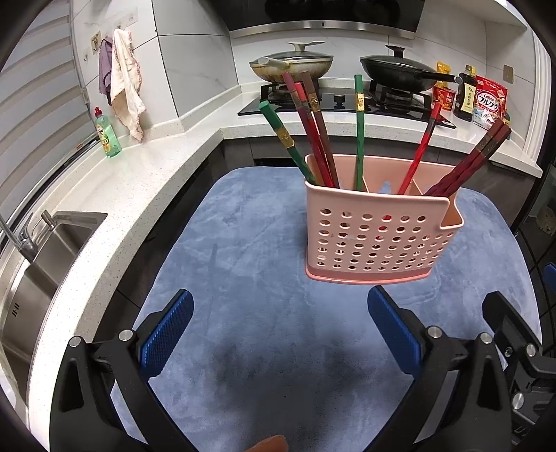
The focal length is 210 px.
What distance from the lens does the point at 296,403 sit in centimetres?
16.3

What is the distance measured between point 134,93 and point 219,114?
1.086ft

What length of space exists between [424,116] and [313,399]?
0.805 metres

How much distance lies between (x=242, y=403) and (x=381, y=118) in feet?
2.330

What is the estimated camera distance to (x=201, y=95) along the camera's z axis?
661 mm

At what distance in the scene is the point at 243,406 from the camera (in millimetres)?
163

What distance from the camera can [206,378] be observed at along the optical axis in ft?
0.616

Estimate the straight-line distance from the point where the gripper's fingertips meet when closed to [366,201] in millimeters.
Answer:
97

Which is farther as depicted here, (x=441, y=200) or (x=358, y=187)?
(x=358, y=187)

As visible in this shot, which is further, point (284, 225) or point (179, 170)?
point (179, 170)

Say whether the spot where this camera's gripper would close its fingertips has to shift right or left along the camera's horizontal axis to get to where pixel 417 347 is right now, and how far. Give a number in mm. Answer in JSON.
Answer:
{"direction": "right", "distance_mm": 51}

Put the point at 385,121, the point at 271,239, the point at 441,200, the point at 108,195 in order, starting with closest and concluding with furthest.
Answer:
the point at 441,200 < the point at 271,239 < the point at 108,195 < the point at 385,121

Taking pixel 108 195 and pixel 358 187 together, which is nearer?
pixel 358 187

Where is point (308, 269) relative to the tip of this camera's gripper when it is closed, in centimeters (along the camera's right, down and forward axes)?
(3.9, 2.3, 14.6)

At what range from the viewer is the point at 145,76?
1.502ft

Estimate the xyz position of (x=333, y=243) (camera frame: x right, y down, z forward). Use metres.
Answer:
(0.056, 0.019, 0.216)

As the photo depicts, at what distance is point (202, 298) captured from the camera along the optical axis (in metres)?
0.263

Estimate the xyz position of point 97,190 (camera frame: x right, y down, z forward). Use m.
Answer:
(-0.524, -0.102, 0.445)

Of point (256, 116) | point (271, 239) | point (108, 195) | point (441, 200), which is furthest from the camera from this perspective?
point (256, 116)

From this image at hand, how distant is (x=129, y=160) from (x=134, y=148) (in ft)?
0.410

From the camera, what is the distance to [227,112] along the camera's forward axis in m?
0.694

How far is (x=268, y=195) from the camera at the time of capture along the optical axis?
1.316 ft

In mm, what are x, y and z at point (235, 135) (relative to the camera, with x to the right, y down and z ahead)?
(-126, -265, 581)

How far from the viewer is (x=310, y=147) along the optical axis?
58.4 centimetres

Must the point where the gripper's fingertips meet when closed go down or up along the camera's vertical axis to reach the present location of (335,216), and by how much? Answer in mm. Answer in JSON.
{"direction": "up", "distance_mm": 43}

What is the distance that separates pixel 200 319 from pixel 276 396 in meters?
0.134

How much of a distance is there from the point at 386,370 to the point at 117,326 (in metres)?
0.402
